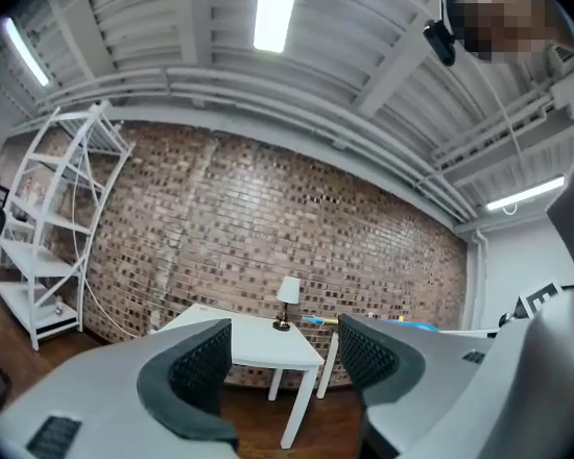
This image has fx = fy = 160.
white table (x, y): 244,341
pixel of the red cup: no red cup in view
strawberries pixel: can't see any strawberries
